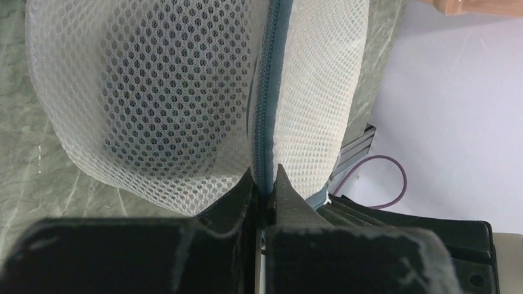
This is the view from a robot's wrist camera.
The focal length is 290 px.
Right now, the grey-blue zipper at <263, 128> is 39 mm from the gripper tips.
